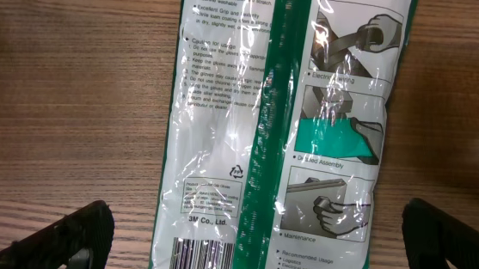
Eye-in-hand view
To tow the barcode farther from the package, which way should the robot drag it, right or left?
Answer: left
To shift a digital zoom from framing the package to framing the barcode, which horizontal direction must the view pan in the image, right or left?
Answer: left
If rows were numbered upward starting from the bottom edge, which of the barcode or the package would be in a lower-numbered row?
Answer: the barcode
